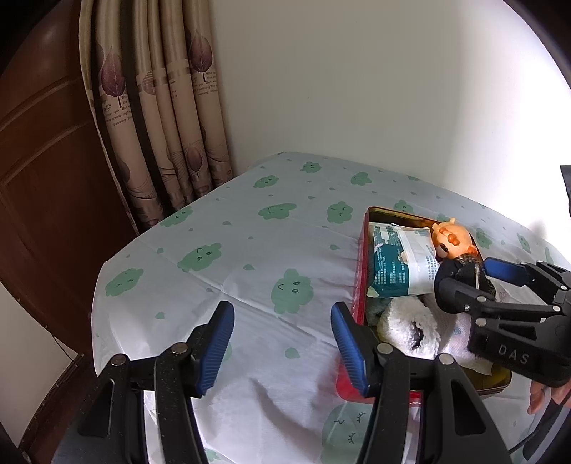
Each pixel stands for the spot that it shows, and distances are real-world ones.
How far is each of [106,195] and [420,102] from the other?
0.816 metres

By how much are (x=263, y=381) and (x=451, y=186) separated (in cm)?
56.4

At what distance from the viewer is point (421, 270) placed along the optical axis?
0.552 ft

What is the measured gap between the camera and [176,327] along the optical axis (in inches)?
7.87

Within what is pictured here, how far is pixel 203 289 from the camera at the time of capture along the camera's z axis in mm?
239

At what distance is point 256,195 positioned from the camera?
0.414m

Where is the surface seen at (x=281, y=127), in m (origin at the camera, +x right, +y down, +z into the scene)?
(0.000, -0.354, 0.586)

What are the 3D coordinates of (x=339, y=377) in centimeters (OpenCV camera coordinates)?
(5.0, 11.1, 15.8)

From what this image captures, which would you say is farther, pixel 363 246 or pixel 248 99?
pixel 248 99

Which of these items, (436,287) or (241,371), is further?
(241,371)

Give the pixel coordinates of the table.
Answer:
(250, 250)

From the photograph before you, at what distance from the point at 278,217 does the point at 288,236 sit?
5.1cm

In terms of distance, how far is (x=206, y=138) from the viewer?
2.155ft

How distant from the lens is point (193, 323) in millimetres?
204

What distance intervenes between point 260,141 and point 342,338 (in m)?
0.690

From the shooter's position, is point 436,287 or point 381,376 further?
point 436,287

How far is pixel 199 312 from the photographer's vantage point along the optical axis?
21.5 cm

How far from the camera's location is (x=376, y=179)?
453mm
